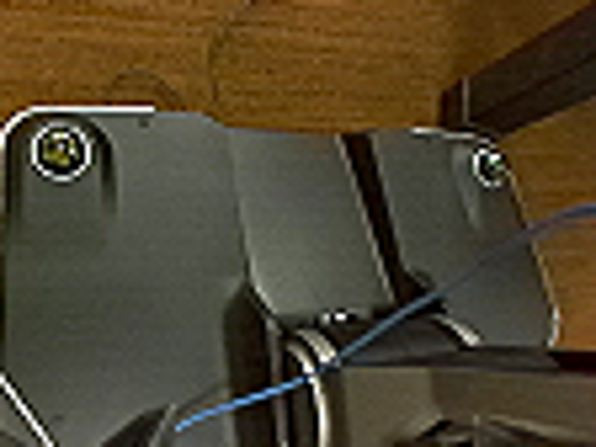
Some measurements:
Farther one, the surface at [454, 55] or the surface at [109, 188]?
the surface at [454, 55]
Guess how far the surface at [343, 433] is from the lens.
around 14.4 inches
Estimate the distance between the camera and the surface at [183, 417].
around 15.8 inches
